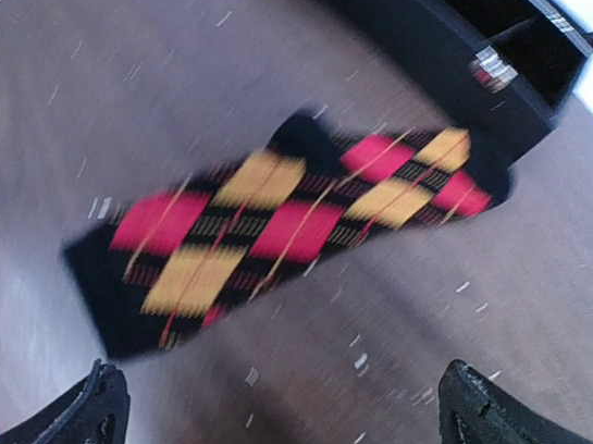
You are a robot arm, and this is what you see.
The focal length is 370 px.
Does the argyle sock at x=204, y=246 lie on the left-hand or right-hand side of the gripper?
Answer: Left.
How much more forward travel do the fingers need to be level with the argyle sock (cm)?
Answer: 10.4 centimetres.
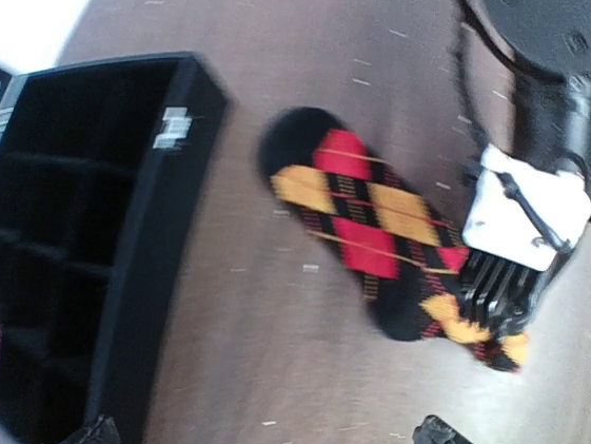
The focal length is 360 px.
Does the argyle sock lie on the left-hand or right-hand side of the gripper?
Answer: Right.
How much more forward travel do the fingers need to be level with the argyle sock (cm)?
Answer: 15.4 centimetres.
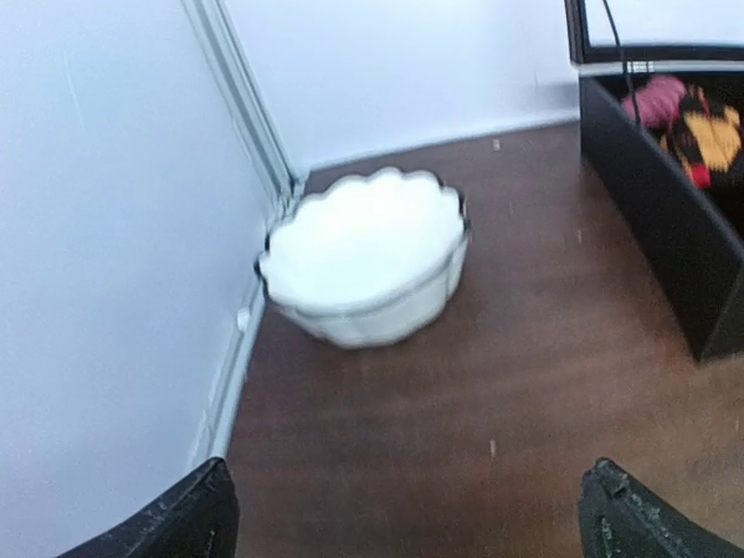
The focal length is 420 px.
Does the box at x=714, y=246 lie on the left-hand or right-hand side of the gripper?
Answer: Right.
How much more forward travel do the fingers need to be level with the box (cm)?
Answer: 8.7 centimetres.
